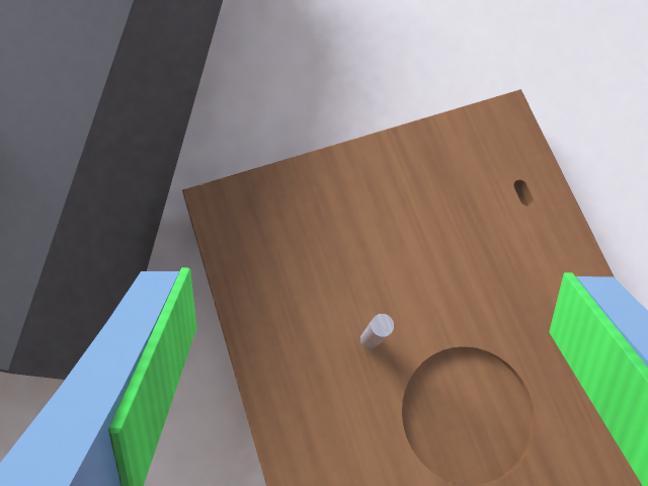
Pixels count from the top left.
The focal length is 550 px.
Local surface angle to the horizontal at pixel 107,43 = 0°
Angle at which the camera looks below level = 73°
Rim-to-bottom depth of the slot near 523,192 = 0.5 cm
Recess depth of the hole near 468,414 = 0.3 cm
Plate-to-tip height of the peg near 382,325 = 3.1 cm
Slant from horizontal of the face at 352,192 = 0°
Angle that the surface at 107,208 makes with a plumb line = 0°
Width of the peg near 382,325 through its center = 0.6 cm
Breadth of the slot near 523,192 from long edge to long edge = 0.4 cm
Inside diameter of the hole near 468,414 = 3.8 cm
